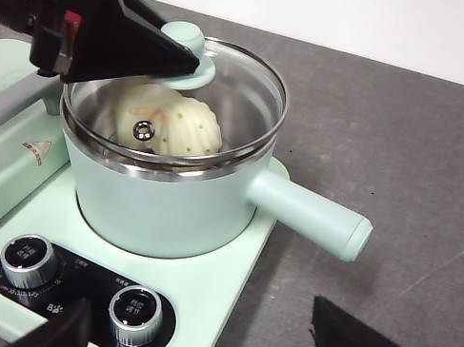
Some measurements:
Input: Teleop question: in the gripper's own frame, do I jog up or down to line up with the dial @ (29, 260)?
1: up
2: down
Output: 2: down
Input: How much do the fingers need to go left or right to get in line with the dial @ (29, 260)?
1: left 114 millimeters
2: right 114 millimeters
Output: 1: left 114 millimeters
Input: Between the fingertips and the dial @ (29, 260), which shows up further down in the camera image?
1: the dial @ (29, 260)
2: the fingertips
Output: 2: the fingertips
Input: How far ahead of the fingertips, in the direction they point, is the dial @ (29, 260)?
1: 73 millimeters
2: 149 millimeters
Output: 2: 149 millimeters
